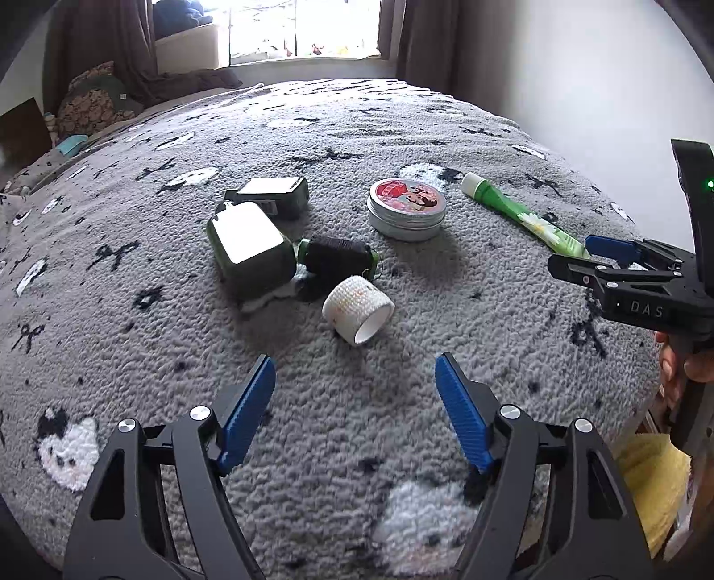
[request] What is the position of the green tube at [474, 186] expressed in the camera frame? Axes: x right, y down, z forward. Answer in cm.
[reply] (12.9, -11.2, 27.1)
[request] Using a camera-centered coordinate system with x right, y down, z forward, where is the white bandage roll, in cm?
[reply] (-0.1, 1.0, 14.1)
